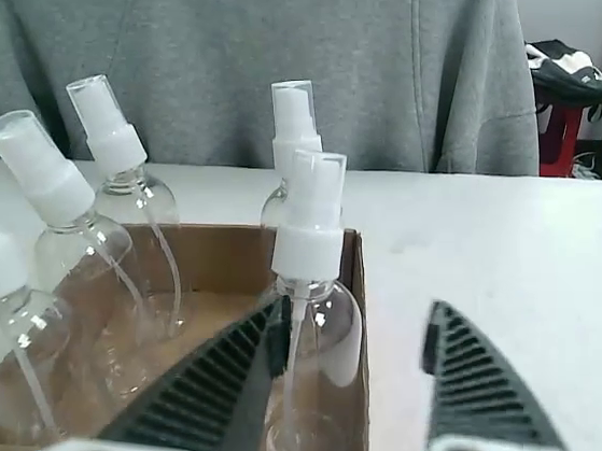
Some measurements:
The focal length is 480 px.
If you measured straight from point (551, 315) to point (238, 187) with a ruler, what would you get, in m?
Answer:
0.280
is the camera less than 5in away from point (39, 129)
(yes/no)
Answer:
No.
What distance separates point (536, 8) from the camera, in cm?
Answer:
161.8
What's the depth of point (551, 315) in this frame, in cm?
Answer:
30.8
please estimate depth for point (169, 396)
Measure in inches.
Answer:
3.6
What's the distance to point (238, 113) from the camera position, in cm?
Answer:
47.0
